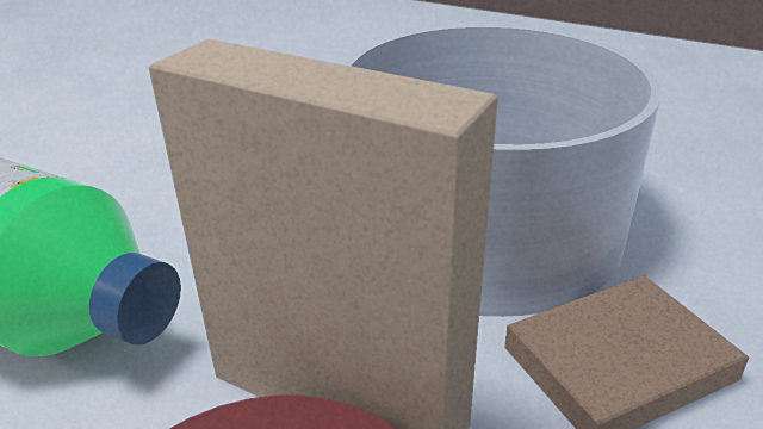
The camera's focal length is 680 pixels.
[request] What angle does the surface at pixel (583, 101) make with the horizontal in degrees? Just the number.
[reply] 90
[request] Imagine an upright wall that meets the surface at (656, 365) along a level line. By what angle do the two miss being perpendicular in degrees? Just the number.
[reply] 0
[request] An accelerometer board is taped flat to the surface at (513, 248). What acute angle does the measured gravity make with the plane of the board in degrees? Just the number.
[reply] 1
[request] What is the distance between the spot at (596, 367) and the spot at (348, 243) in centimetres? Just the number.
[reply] 10.9
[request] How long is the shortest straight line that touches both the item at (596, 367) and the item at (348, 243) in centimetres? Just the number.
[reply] 3.1
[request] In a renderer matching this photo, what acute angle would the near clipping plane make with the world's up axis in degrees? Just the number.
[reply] 34
